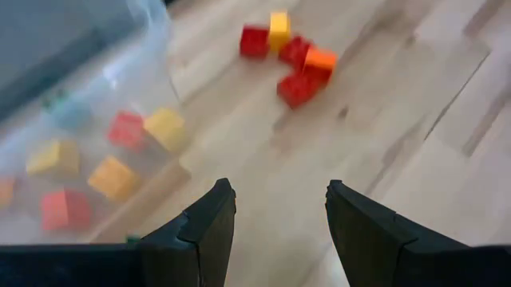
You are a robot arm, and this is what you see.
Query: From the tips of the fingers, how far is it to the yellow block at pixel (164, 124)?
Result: approx 17.7 centimeters
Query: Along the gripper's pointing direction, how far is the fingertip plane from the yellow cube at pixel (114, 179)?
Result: It's 11.8 centimeters.
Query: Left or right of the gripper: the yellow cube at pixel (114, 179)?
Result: The answer is left.
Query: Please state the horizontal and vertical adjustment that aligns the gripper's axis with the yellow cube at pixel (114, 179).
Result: Move the gripper 14.5 centimeters to the left and 5.7 centimeters down.
